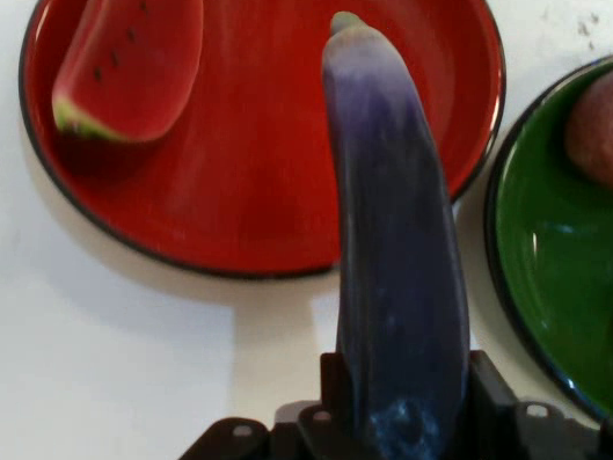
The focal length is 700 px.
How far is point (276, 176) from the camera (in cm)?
36.5
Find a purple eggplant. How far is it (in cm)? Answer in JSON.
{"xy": [396, 270], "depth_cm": 16.3}
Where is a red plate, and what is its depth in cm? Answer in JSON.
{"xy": [254, 201], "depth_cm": 36.0}
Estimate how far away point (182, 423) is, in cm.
32.7
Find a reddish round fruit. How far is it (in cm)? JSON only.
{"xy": [610, 126], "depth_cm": 32.9}
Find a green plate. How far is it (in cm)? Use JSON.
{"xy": [542, 248], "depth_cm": 35.2}
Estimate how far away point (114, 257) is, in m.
0.35
